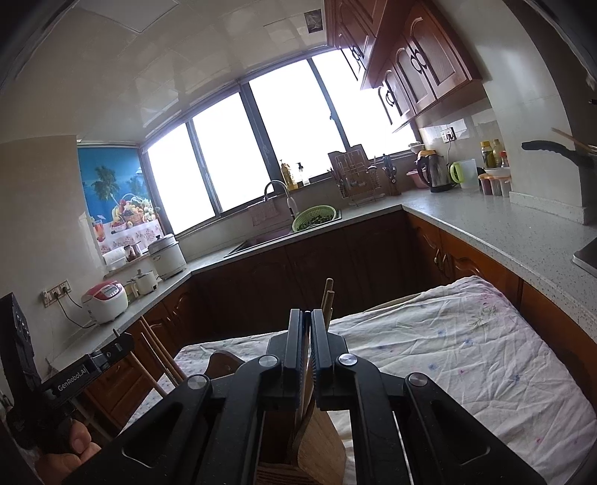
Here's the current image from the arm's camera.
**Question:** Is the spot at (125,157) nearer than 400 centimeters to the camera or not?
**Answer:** Yes

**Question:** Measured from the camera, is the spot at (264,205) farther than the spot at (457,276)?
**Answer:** Yes

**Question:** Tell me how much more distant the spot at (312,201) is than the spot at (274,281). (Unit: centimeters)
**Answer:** Approx. 34 centimeters

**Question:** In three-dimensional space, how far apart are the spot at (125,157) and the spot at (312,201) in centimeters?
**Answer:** Approx. 201 centimeters

